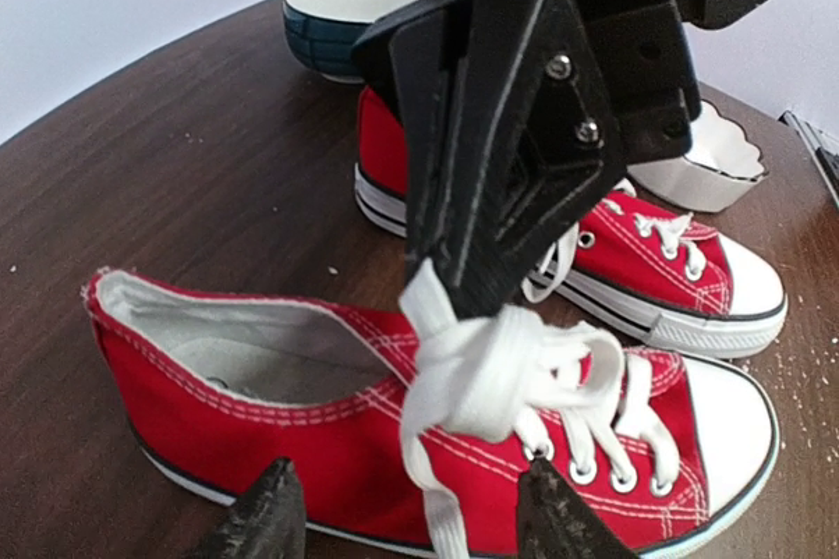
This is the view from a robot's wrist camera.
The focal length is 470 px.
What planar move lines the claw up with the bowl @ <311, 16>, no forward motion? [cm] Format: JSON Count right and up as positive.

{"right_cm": -7.0, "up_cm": 10.6}

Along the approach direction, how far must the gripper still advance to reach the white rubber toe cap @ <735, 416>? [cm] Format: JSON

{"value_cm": 3.6}

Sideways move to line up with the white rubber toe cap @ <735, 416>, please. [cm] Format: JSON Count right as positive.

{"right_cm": 12.2}

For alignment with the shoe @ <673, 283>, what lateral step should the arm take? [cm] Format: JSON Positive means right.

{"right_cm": 12.0}

